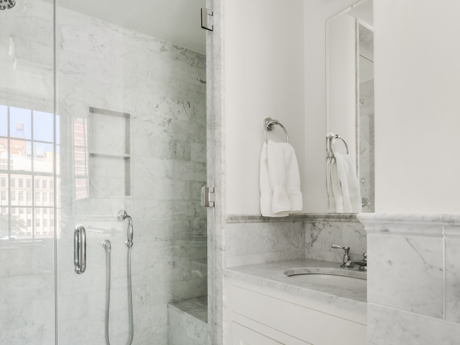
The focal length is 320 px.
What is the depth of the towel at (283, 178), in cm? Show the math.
Endpoints: (279, 142), (281, 216)
True size: about 36.6 cm
Apparent size = sqrt((281 - 279)^2 + (216 - 142)^2) = 74 px
Depth = focal length * true size / apparent size = 320 * 36.6 / 74 = 158.3 cm
